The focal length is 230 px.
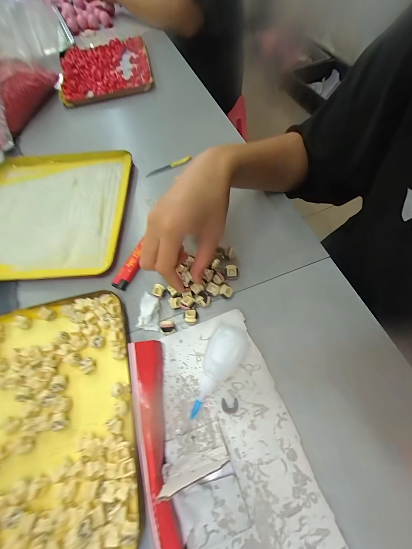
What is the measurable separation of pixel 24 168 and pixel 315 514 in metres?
0.59

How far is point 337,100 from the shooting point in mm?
263

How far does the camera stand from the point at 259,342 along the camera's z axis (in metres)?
0.25

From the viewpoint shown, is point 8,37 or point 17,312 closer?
point 17,312

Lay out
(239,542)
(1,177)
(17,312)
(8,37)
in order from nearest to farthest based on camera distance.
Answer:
1. (239,542)
2. (17,312)
3. (1,177)
4. (8,37)

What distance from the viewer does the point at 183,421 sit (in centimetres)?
22.0

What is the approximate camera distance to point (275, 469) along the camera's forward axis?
199mm

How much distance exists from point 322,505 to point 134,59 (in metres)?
0.84

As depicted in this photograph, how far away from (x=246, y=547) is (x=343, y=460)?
10.3cm

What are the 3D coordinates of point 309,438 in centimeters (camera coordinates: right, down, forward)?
(9.4, 14.9, 20.8)

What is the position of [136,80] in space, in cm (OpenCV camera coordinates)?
(-15.3, -43.1, 51.0)

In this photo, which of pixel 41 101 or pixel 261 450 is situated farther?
pixel 41 101

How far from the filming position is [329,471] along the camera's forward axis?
19.6 centimetres

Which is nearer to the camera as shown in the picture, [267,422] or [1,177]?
[267,422]

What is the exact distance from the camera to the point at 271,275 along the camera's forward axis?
285 mm

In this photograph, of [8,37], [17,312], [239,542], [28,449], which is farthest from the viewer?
[8,37]

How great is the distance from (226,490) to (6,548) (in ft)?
0.58

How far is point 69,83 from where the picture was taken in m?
0.50

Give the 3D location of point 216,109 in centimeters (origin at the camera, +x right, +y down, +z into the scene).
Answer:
(2.9, -45.8, 63.6)

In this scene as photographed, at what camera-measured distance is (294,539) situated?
0.589ft

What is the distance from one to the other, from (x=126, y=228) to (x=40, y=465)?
278 millimetres

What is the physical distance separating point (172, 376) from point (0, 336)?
0.678 feet

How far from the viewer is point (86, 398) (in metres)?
0.24
